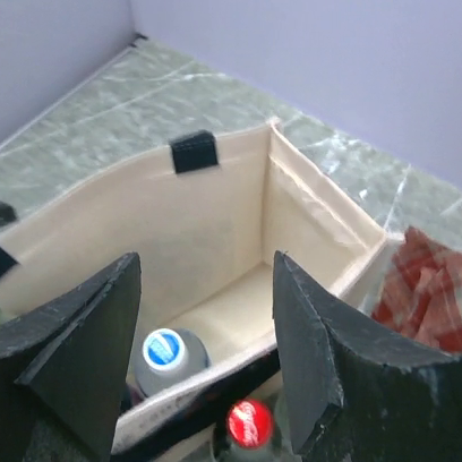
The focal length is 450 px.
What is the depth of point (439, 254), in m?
0.554
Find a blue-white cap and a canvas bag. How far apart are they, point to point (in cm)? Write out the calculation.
Blue-white cap: at (164, 349), depth ~ 32.2 cm
Canvas bag: at (205, 228), depth ~ 44.1 cm
Offset across the image ~ 8.6 cm
Depth offset = 44.1 - 32.2 = 11.9 cm
Total distance = sqrt(offset across the image**2 + depth offset**2) = sqrt(8.6**2 + 11.9**2) = 14.7 cm
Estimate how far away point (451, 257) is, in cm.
54.2
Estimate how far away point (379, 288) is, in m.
0.556
